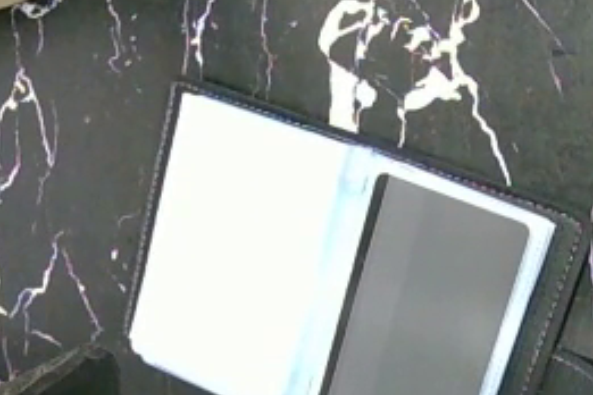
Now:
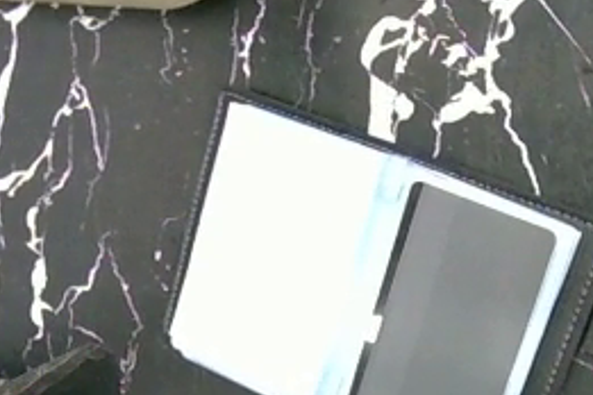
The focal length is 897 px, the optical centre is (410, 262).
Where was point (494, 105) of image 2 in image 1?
[460, 91]
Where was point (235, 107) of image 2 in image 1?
[188, 98]
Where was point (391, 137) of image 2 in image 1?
[354, 126]
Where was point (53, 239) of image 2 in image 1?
[4, 240]
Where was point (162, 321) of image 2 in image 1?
[121, 323]
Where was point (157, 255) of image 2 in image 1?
[114, 254]
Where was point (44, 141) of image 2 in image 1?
out of view
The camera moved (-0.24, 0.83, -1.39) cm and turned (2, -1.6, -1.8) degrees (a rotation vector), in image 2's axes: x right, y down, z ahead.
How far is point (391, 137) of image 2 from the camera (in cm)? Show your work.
Match in image 1: (354, 126)
Lens distortion: small
Without the rotation = (354, 126) rotated by (-2, 1.6, 1.8) degrees = (383, 157)
Disparity in y = 157 - 137 = 20 px
Pixels from centre = 157 - 262 = -105 px
Depth = (focal length * move down - pixels from centre * move ahead) / disparity = (897 * 0.83 - (-105) * (-1.39)) / 20 = (744.51 - 145.95) / 20 = 598.56 / 20 = 29.9 cm
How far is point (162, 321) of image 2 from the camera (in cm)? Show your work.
Match in image 1: (121, 323)
Lens distortion: small
Without the rotation = (121, 323) rotated by (-2, 1.6, 1.8) degrees = (145, 345)
Disparity in y = 345 - 321 = 24 px
Pixels from centre = 345 - 262 = 83 px
Depth = (focal length * move down - pixels from centre * move ahead) / disparity = (897 * 0.83 - 83 * (-1.39)) / 24 = (744.51 - (-115.37)) / 24 = 859.88 / 24 = 35.8 cm
